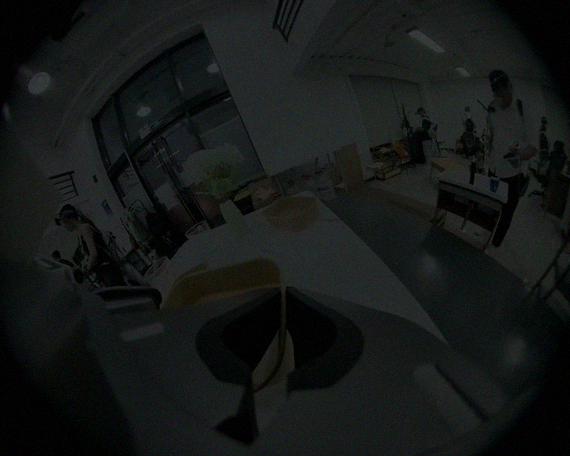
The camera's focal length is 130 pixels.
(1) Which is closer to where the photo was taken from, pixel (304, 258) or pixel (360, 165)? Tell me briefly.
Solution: Pixel (304, 258) is the nearer one.
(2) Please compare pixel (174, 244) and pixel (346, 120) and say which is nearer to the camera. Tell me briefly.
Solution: Pixel (346, 120), I think.
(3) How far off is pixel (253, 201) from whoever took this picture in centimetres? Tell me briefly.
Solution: 206 centimetres, roughly.
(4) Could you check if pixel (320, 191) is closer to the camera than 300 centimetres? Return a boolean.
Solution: True
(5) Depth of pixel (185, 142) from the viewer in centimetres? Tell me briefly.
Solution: The camera is 211 centimetres from pixel (185, 142).
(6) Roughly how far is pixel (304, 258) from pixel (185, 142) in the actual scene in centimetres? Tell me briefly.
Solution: Just about 324 centimetres.
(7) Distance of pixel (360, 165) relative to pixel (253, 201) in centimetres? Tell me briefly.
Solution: Estimated: 238 centimetres.
